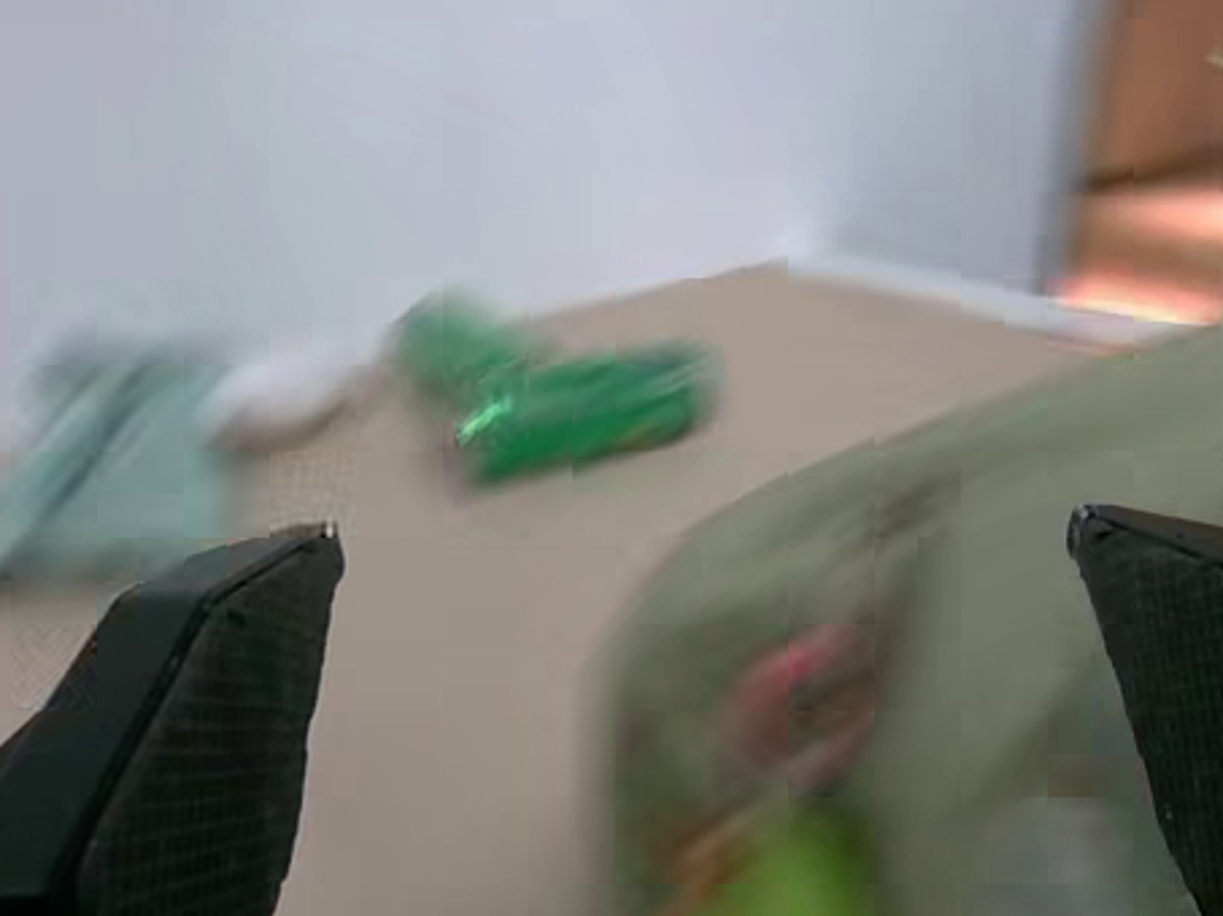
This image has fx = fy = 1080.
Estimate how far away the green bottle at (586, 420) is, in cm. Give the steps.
Real size ≈ 5.5 cm
Opposite edges: (575, 360), (594, 461)
Size in the image = √((594 − 575)² + (461 − 360)²) = 103 px
Depth = focal length × real size ÷ size in the image = 1080 × 5.5 ÷ 103 = 57.7 cm
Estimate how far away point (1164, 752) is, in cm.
8.9
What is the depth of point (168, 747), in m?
0.067
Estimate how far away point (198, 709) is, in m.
0.071
